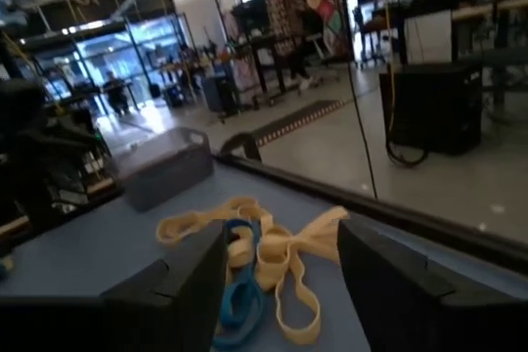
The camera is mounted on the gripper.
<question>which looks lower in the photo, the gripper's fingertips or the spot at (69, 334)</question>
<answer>The spot at (69, 334) is lower in the photo.</answer>
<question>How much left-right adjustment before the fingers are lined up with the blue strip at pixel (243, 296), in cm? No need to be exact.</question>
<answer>Estimate: 2 cm to the left.</answer>
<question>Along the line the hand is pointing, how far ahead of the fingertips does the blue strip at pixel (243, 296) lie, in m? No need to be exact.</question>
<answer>0.16 m.</answer>
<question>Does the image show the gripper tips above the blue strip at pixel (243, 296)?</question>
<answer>Yes.</answer>
